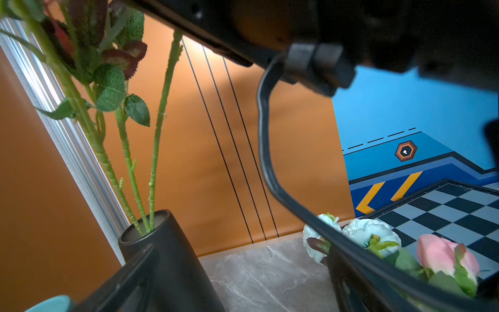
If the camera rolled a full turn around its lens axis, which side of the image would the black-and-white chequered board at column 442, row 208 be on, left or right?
right
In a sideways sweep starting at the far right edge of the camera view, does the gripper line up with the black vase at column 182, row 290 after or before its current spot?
after
